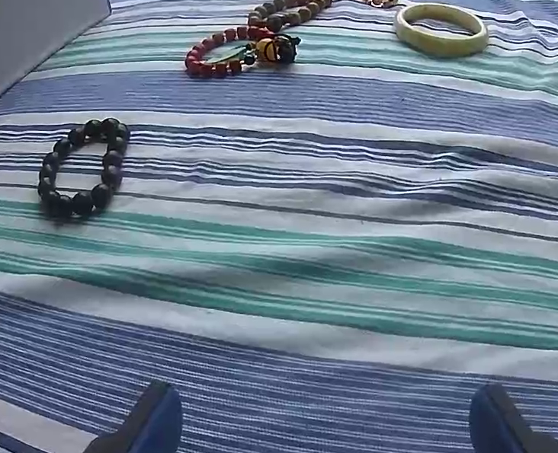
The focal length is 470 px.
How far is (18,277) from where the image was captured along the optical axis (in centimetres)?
21.9

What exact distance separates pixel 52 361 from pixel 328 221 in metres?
0.145

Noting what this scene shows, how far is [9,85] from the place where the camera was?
14.07 inches

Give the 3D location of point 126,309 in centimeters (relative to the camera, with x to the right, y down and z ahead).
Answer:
(-6.9, 3.6, 20.1)

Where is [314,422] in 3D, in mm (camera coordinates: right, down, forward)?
(12, 72, 162)

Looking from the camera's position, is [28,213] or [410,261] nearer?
[410,261]

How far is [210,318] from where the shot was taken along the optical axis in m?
0.195

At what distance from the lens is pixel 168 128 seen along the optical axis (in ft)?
0.935

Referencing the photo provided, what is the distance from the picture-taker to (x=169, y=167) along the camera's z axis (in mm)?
261

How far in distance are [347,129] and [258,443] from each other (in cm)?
18.0

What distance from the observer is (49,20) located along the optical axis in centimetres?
36.8

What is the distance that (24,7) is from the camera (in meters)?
0.336

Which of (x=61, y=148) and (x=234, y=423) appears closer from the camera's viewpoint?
(x=234, y=423)

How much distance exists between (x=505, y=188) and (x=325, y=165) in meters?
0.097

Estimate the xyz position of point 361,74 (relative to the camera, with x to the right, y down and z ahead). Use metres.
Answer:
(0.055, -0.105, 0.305)

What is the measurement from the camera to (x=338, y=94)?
0.291 meters

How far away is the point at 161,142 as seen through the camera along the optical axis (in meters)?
0.276

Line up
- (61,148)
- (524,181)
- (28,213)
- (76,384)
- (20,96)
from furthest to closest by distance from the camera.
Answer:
(20,96), (61,148), (28,213), (524,181), (76,384)

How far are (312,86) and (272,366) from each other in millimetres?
193

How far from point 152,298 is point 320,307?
7.5 centimetres

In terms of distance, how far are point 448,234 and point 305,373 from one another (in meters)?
0.094

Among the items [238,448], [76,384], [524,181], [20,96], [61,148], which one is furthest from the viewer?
[20,96]

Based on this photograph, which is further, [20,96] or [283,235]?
[20,96]
